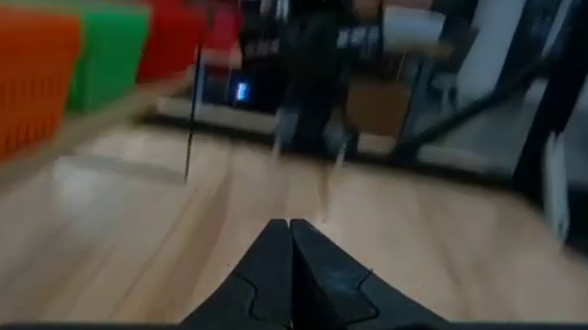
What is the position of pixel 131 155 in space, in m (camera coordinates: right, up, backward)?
(-0.242, 0.015, -0.621)

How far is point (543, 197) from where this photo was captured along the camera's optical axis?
0.711m

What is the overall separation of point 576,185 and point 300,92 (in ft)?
1.639

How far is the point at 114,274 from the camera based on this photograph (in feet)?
1.188

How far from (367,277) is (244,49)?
20.94 inches

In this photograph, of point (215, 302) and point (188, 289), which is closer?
point (215, 302)

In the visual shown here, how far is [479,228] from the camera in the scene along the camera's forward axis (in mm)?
604

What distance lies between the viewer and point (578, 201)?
0.753 metres

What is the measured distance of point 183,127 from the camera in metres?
0.776

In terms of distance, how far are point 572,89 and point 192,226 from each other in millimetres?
610

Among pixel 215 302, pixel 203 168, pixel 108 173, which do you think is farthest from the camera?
pixel 203 168

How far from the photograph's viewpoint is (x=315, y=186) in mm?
633

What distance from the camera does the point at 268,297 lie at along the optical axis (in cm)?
6.7

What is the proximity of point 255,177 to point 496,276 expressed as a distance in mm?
325

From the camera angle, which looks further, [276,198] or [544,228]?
[544,228]

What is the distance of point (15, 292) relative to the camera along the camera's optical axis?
0.318m

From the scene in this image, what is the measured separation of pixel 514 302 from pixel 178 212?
36.4cm

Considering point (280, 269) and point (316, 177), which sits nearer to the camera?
point (280, 269)

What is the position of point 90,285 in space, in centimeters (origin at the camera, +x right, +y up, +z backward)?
(-17.0, -10.1, -34.3)

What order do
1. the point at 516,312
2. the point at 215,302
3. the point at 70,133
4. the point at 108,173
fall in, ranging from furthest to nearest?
the point at 108,173 > the point at 516,312 > the point at 70,133 > the point at 215,302

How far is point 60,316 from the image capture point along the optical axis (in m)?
0.306

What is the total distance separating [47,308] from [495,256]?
0.483 metres

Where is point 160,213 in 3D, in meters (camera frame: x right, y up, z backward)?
(-0.152, -0.055, -0.477)
